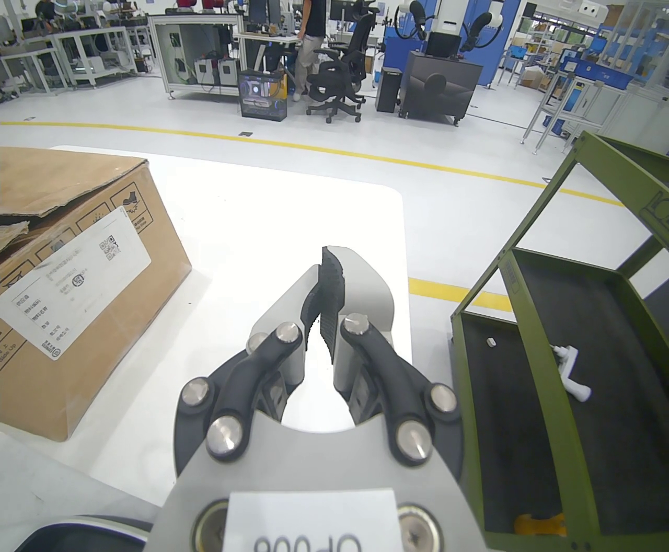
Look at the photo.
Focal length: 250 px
Q: Do you think the point at [208, 108] or the green cart at [528, 307] is closer to the camera? Reply in plain English.
A: Looking at the point at [208, 108] and the green cart at [528, 307], what sits nearer the lens is the green cart at [528, 307].
Q: Between the white label at [78, 283] and the point at [451, 276], which is at greater depth? Reply in plain English.
A: Comparing how far the white label at [78, 283] and the point at [451, 276] are from the camera, the farther is the point at [451, 276].
Q: Which is nearer to the camera, would you say: the point at [59, 366] or the point at [572, 35]? Reply in plain English.
A: Between the point at [572, 35] and the point at [59, 366], the nearer to the camera turns out to be the point at [59, 366].
Q: Nearer to camera: the point at [242, 160], or the point at [543, 505]? Reply in plain English.
A: Comparing the point at [242, 160] with the point at [543, 505], the nearer to the camera is the point at [543, 505].
Q: What's the depth of the point at [265, 111] in this frame? Reply in plain English.
A: From the look of it, the point at [265, 111] is 2.62 m from the camera.
